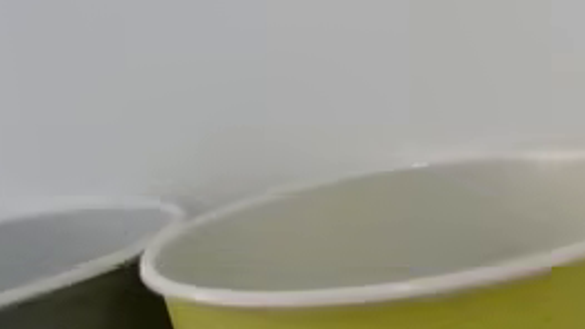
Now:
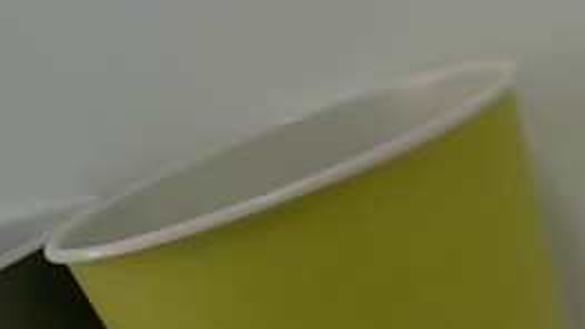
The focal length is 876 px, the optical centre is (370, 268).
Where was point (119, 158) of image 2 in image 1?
[212, 168]
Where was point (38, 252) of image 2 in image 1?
[130, 267]
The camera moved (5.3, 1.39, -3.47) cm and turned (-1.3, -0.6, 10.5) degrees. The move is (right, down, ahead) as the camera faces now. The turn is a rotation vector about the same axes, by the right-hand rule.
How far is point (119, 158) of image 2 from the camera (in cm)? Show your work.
Same point in image 1: (212, 168)
Lens distortion: small
With the camera's turn undone = (212, 168) rotated by (1.3, 0.6, -10.5) degrees = (204, 178)
Shift in x = 204 - 119 = 85 px
Pixels from centre = 204 - 370 = -166 px
Depth = (focal length * move right - pixels from centre * move ahead) / shift = (876 * 5.3 - (-166) * (-3.47)) / 85 = (4642.8 - 576.02) / 85 = 4066.78 / 85 = 47.8 cm
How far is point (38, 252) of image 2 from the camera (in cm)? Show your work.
Same point in image 1: (130, 267)
Lens distortion: small
With the camera's turn undone = (130, 267) rotated by (1.3, 0.6, -10.5) degrees = (142, 290)
Shift in x = 142 - 38 = 104 px
Pixels from centre = 142 - 370 = -228 px
Depth = (focal length * move right - pixels from centre * move ahead) / shift = (876 * 5.3 - (-228) * (-3.47)) / 104 = (4642.8 - 791.16) / 104 = 3851.64 / 104 = 37.0 cm
